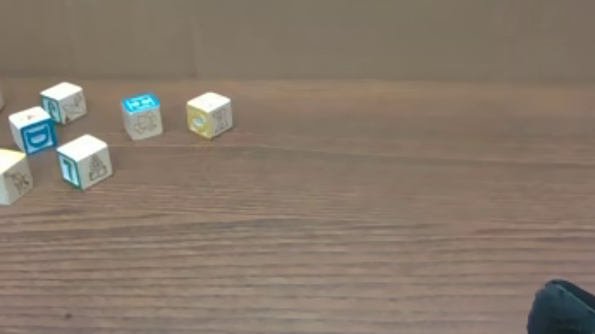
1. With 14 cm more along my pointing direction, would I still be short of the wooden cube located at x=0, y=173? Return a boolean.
True
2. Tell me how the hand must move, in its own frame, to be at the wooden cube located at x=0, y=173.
20.6 cm left / 15.6 cm down / 29.5 cm forward
